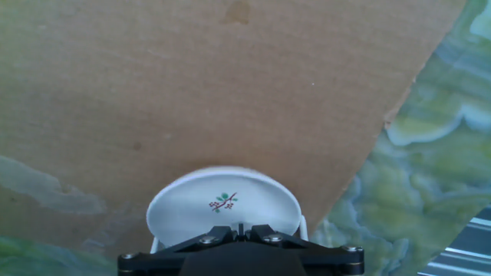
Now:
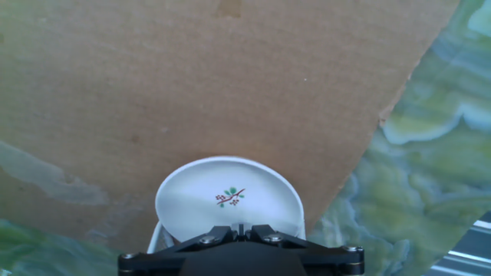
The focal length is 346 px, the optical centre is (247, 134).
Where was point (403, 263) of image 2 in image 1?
[401, 261]
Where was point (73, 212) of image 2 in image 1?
[69, 222]
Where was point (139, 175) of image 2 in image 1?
[140, 182]
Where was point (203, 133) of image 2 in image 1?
[208, 139]
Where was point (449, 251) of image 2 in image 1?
[446, 248]
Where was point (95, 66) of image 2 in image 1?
[97, 73]
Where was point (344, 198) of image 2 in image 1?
[347, 200]
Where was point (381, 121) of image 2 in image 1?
[386, 123]
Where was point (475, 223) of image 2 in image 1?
[471, 220]
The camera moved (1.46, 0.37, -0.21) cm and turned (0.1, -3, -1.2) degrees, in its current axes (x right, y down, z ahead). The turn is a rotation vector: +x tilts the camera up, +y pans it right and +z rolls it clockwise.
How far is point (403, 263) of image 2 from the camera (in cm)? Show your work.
In image 1: (401, 261)
Lens distortion: small
Corrected for the turn = (401, 261) rotated by (-0.1, 3, 1.2) degrees = (421, 268)
Disparity in x = 421 - 403 = 18 px
Pixels from centre = 421 - 247 = 174 px
Depth = (focal length × move right - pixels from centre × move ahead) / disparity = (346 × 1.46 - 174 × (-0.21)) / 18 = (505.16 - (-36.54)) / 18 = 541.7 / 18 = 30.1 cm
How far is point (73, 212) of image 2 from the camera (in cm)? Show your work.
In image 1: (69, 222)
Lens distortion: small
Corrected for the turn = (69, 222) rotated by (-0.1, 3, 1.2) degrees = (90, 217)
Disparity in x = 90 - 73 = 17 px
Pixels from centre = 90 - 247 = -157 px
Depth = (focal length × move right - pixels from centre × move ahead) / disparity = (346 × 1.46 - (-157) × (-0.21)) / 17 = (505.16 - 32.97) / 17 = 472.19 / 17 = 27.8 cm
